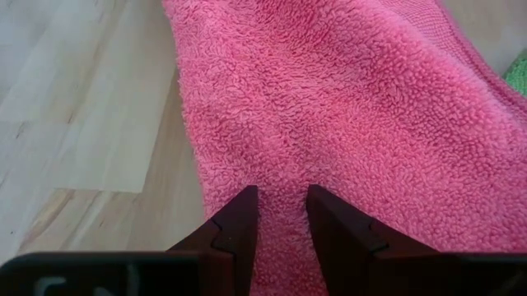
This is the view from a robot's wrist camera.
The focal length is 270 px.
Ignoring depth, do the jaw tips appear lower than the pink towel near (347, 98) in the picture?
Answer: Yes.
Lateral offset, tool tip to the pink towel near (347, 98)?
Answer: Should be 30 millimetres to the right.
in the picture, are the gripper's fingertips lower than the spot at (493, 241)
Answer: No.
